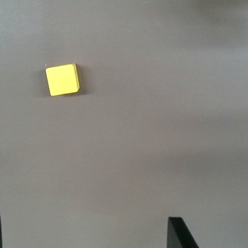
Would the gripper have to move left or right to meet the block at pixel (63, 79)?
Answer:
left
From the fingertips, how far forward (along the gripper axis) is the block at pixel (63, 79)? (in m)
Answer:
0.339
